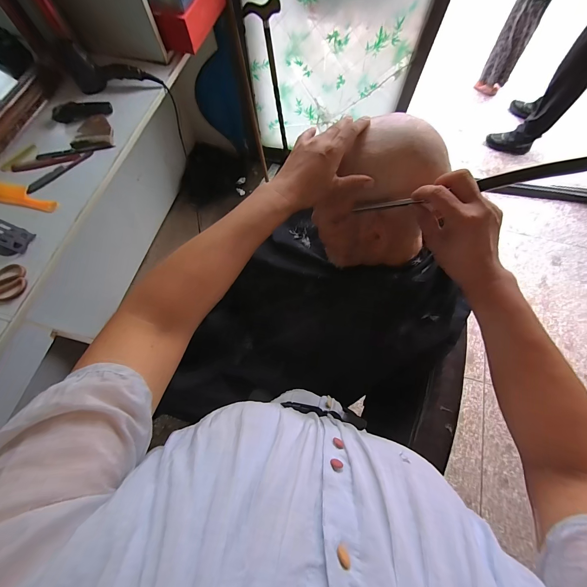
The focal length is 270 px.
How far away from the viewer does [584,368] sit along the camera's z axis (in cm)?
132.7

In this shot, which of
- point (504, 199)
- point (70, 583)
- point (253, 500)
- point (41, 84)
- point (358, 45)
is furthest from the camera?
point (504, 199)

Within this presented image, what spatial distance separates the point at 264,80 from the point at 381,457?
159.5 cm

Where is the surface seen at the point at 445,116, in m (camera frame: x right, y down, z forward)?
(1.214, -1.419, 2.183)

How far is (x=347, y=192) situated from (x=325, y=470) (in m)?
0.301

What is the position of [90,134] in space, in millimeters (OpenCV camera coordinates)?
(-590, -462, 793)

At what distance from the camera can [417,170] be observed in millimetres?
325

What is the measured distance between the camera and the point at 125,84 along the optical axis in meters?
0.905

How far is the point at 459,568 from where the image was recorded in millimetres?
167

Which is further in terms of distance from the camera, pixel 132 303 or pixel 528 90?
pixel 528 90

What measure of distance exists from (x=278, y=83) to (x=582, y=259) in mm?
1825

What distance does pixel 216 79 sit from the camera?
137.9cm

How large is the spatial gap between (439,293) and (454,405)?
0.645 feet

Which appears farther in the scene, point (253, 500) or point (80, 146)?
point (80, 146)

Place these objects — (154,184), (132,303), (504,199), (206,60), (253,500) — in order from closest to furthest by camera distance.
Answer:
(253,500) → (132,303) → (206,60) → (154,184) → (504,199)

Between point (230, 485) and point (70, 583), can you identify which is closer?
point (70, 583)

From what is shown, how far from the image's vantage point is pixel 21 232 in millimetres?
693

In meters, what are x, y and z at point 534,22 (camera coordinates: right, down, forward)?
(1.387, -1.564, 1.571)

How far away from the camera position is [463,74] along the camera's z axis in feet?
6.436

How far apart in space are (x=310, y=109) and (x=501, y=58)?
1423 millimetres

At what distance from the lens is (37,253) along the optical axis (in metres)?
0.717

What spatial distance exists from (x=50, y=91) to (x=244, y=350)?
1083mm

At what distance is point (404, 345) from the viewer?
1.532ft
